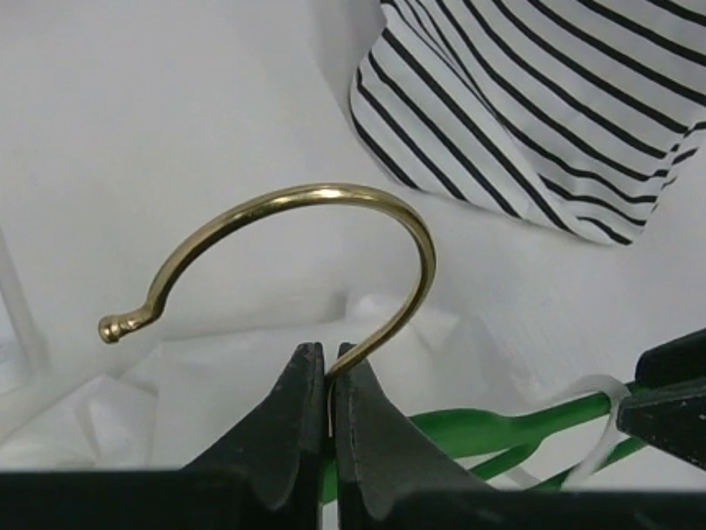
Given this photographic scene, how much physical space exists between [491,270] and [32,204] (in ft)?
0.90

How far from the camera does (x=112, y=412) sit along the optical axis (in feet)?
0.92

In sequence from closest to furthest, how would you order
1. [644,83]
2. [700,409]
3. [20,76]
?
1. [700,409]
2. [20,76]
3. [644,83]

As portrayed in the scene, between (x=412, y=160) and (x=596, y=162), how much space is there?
11.5 cm

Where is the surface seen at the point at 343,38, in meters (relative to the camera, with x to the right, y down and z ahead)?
(-0.007, -0.153, 0.437)

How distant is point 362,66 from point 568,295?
0.20 metres

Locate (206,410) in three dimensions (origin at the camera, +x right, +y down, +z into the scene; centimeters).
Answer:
(-6.9, 6.9, 29.9)

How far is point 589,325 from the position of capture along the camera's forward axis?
42.4 cm

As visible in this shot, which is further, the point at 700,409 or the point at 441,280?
the point at 441,280

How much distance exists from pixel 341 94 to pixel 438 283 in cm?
13.9

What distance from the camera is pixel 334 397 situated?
111 millimetres

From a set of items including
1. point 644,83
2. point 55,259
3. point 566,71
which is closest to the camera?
point 55,259

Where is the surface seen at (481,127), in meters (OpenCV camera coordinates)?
(0.078, -0.084, 0.399)

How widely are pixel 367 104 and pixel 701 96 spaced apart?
7.46 inches

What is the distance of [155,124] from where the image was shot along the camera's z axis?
374mm

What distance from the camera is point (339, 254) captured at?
0.38m

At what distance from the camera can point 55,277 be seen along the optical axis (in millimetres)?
328

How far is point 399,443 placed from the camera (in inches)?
3.44

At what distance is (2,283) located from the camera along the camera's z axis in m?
0.32

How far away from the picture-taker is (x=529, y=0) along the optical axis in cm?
44.6

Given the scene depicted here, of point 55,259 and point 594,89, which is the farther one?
point 594,89

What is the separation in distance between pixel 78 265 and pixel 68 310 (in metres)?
0.03
